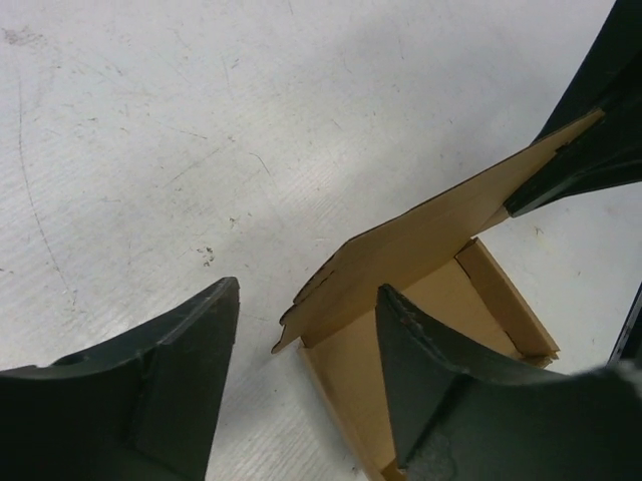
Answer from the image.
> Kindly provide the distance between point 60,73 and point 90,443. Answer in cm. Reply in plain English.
Roughly 24.9 cm in a straight line.
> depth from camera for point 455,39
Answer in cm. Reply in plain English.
That's 36.3 cm.
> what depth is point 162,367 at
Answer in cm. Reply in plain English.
About 8.1 cm.
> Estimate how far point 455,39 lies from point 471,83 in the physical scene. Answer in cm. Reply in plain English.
I'd say 4.9 cm.
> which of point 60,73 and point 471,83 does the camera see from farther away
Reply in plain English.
It's point 471,83.
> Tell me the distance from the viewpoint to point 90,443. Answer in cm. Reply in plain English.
Roughly 6.0 cm.
